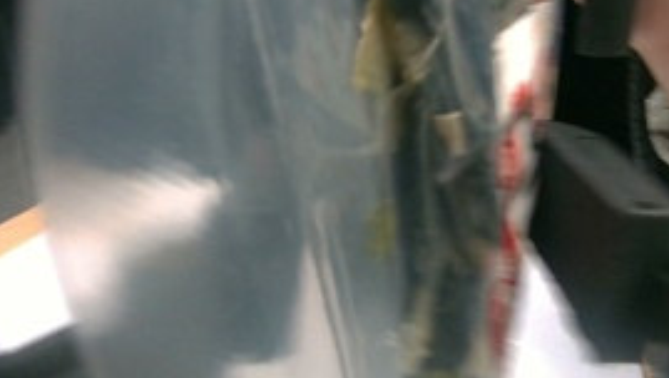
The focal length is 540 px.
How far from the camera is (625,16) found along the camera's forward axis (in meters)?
0.238

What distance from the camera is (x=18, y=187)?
195.9 centimetres

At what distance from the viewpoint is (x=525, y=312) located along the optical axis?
415 mm

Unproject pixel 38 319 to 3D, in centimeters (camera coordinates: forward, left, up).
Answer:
(40.4, 20.8, -9.2)

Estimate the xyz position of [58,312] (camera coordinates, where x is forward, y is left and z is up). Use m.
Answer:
(0.411, 0.198, -0.089)

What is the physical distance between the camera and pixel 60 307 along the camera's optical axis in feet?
1.366

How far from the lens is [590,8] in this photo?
242 mm

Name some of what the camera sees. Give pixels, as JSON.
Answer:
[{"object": "bag", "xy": [269, 167]}]

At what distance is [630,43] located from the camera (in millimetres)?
248

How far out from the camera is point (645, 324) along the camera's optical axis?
0.228 feet

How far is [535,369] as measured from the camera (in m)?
0.364
